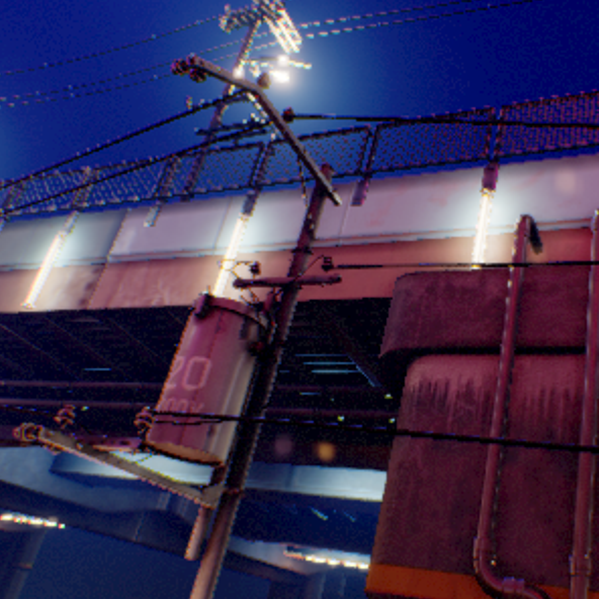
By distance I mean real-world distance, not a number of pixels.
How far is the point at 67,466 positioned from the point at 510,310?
2146cm

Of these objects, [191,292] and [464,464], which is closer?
[464,464]

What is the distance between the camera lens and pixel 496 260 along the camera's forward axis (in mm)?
9952

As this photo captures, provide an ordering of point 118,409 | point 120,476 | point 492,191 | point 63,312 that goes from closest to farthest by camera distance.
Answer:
point 492,191 → point 63,312 → point 118,409 → point 120,476

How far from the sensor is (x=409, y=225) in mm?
11188

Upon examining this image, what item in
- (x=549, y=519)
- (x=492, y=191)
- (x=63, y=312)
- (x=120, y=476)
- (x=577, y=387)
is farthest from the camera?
(x=120, y=476)

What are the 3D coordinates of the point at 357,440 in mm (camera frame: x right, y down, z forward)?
(1282, 2975, 13590)

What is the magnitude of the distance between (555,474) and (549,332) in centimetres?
186

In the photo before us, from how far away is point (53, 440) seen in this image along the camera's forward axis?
5555 millimetres

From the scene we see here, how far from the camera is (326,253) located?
11890 mm

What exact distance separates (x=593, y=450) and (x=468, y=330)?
505 cm

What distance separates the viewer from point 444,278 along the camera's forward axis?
9.26m

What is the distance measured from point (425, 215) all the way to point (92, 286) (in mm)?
7503

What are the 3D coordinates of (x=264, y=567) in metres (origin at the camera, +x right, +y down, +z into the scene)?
(-1.83, 15.72, 38.29)

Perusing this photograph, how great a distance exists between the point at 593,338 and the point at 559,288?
1032mm

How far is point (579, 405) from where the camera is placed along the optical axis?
24.1 feet

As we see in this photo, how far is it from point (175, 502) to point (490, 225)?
81.6 ft

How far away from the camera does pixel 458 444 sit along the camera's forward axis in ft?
26.1

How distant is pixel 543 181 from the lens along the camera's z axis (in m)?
10.2

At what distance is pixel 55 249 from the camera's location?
628 inches

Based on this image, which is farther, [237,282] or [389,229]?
[389,229]

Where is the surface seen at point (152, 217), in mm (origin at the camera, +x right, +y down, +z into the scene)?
(-2965, -1727, 14915)

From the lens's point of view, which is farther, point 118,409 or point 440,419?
point 118,409
